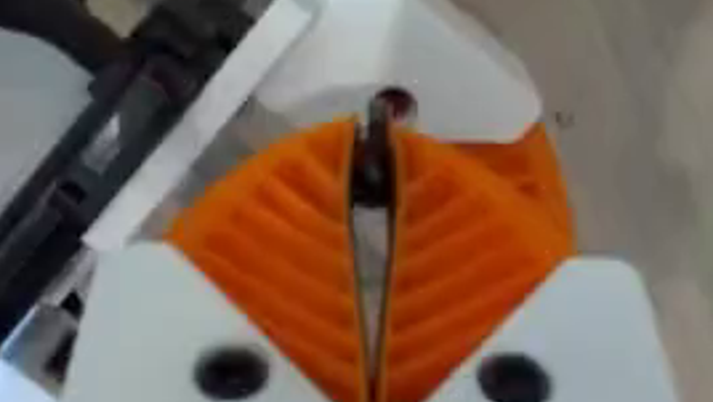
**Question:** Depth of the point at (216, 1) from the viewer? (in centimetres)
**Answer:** 21.1 cm

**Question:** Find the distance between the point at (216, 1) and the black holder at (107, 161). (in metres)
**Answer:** 0.042 m

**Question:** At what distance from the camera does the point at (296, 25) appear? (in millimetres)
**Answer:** 193 mm

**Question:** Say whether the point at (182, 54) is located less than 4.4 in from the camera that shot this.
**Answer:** No

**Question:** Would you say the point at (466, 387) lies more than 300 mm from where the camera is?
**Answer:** No

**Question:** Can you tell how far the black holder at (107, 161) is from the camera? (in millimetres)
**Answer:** 202 mm

